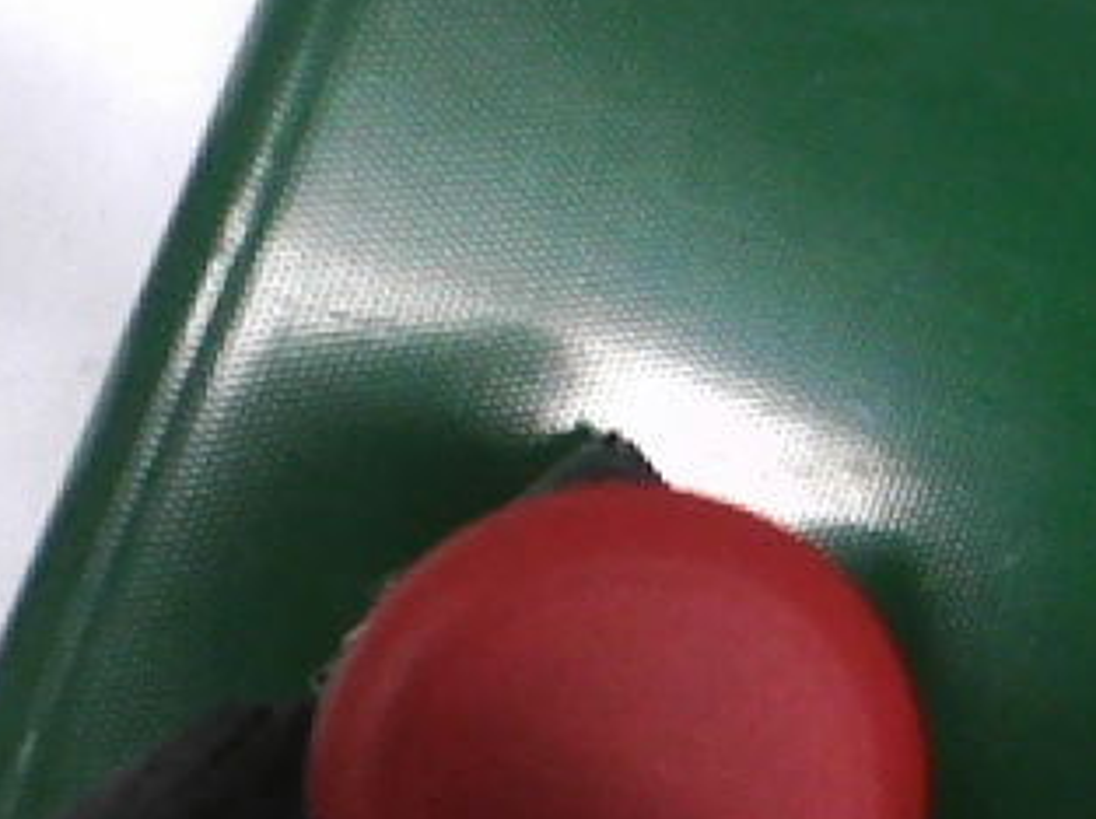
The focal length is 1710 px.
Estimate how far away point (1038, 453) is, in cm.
19.0
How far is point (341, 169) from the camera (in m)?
0.17
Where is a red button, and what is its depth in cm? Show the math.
Location: (621, 789)
Endpoints: (309, 798), (926, 798)
Size in the image = 926 - 309 = 617 px
Real size ~ 4.0 cm
Depth = focal length * real size / size in the image = 1710 * 4.0 / 617 = 11.1 cm
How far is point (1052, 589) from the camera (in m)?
0.19
